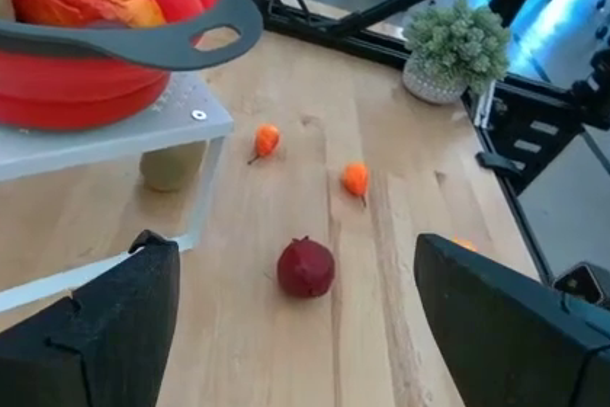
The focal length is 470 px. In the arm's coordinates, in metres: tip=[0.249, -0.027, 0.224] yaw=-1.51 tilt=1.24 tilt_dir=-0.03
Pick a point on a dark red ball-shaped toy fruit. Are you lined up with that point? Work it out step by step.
Dark red ball-shaped toy fruit: pixel (304, 263)
Spot straight below the gripper: below the picture
Error right in the picture ≈ 0.084 m
Error up in the picture ≈ 0.162 m
Picture right, in the arm's axes = (cos(yaw), sin(yaw)) = (cos(-1.51), sin(-1.51)) = (0.061, -0.998)
Picture up, in the arm's axes = (-sin(yaw), cos(yaw)) = (0.998, 0.061)
Move = error right × picture right + error up × picture up = 0.084 × (0.061, -0.998) + 0.162 × (0.998, 0.061) = (0.167, -0.074) m
New position = tip + move = (0.249, -0.027) + (0.167, -0.074) = (0.416, -0.101) m
Distance to move = √(0.167² + (-0.074)²) = 0.183 m
Lined up (within 0.02 m)? 0.183 ≥ 0.02, so no
